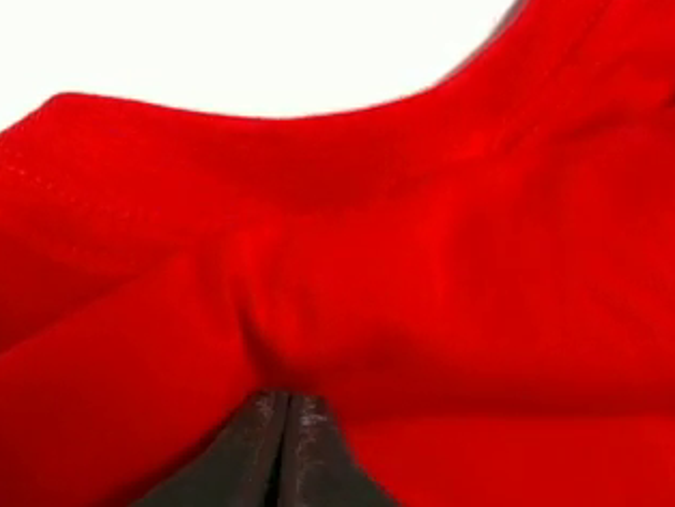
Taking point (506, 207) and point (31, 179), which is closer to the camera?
point (31, 179)

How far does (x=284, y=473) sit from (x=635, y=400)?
0.099 meters

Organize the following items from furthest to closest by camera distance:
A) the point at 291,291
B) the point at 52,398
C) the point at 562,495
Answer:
the point at 562,495 → the point at 291,291 → the point at 52,398

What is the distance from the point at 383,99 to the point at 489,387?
6.5 cm

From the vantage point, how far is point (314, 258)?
0.490ft

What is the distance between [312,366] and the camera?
5.64 inches

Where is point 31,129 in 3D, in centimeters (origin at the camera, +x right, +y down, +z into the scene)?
(-5.2, -2.1, 14.2)

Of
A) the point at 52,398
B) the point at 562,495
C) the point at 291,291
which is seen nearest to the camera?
the point at 52,398

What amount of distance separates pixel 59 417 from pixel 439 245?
0.248 feet

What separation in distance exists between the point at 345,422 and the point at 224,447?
0.044 metres

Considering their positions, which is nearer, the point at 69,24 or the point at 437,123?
the point at 69,24

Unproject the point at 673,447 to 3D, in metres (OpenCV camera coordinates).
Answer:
(0.073, 0.042, 0.182)

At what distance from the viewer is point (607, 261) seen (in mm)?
171

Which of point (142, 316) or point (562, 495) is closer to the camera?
point (142, 316)

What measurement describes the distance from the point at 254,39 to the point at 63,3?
0.121 feet

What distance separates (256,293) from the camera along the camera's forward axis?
5.60 inches

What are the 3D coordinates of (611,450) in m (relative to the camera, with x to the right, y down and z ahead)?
(0.057, 0.041, 0.175)

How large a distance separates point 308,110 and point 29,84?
0.179 feet

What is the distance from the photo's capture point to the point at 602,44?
8.09 inches

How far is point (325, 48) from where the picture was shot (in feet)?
0.580

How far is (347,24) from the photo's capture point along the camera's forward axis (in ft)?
0.591

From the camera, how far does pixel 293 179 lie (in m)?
0.161

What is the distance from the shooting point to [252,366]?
0.463ft
